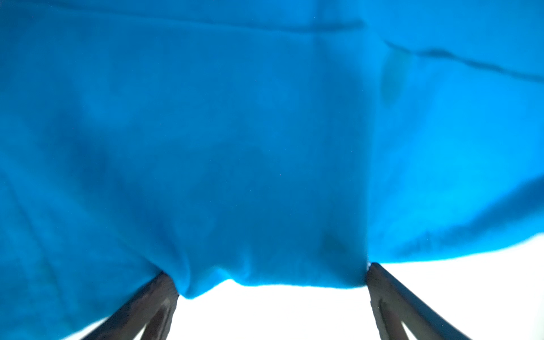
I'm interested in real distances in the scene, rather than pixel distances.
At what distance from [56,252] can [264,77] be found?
4.58 inches

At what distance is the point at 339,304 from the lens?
0.13 metres

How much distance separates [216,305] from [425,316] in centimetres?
9.9

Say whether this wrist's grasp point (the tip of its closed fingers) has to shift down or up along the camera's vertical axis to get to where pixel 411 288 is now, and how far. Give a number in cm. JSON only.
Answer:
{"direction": "down", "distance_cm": 3.0}

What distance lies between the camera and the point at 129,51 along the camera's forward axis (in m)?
0.07

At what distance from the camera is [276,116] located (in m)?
0.08

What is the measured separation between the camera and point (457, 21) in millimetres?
73

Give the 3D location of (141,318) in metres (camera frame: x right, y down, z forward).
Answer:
(-0.048, 0.052, 0.069)

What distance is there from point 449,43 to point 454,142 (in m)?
0.04

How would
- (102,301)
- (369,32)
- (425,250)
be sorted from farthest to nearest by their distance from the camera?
(425,250), (102,301), (369,32)

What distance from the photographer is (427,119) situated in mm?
85

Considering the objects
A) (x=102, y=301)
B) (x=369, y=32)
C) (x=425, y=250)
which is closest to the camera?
(x=369, y=32)

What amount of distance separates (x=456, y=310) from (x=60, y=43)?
0.927 ft

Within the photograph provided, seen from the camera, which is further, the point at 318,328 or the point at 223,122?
the point at 318,328

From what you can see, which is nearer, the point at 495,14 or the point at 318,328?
the point at 495,14

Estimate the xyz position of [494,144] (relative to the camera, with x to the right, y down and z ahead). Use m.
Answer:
(0.105, -0.010, 0.090)

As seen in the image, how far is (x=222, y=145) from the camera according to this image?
0.09 metres

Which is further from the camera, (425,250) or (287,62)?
(425,250)

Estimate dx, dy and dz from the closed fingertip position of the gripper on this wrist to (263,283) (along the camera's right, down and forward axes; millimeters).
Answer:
(-4, 7, 8)

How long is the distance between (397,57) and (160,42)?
9.1cm

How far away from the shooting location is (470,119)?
0.09 metres

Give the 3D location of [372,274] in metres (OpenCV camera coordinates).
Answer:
(0.046, 0.047, 0.088)

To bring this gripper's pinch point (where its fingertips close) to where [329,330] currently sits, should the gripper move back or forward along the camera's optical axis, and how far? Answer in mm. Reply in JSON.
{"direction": "forward", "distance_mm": 37}

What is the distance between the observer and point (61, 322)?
91 mm

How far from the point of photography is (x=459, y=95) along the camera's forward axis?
3.21 inches

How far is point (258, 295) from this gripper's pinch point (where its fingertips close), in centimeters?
2.8
